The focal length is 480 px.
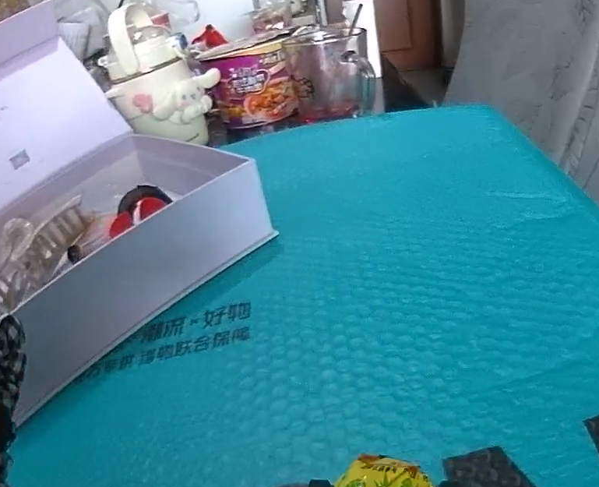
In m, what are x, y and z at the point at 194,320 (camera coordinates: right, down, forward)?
(-0.061, 0.042, 0.271)

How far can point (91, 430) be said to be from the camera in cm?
21.7

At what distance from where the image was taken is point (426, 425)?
0.176 meters

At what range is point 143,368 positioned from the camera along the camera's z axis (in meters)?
0.246

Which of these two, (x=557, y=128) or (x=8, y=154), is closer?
(x=8, y=154)

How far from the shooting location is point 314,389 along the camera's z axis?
20.6cm

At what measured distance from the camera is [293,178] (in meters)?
0.395

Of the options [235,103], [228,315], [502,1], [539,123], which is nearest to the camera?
[228,315]

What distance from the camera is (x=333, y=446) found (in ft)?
0.583

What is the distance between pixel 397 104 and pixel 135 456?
524mm

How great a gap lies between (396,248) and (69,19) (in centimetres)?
65.3

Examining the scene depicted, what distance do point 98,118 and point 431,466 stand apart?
17.75 inches

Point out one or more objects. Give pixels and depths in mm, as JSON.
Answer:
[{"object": "teal bubble-textured mat", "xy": [473, 305], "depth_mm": 228}]

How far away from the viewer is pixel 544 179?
30.7 cm

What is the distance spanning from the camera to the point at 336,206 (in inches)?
13.44

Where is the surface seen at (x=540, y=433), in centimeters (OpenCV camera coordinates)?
(9.3, 7.1, 15.8)

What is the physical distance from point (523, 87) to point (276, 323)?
0.632m
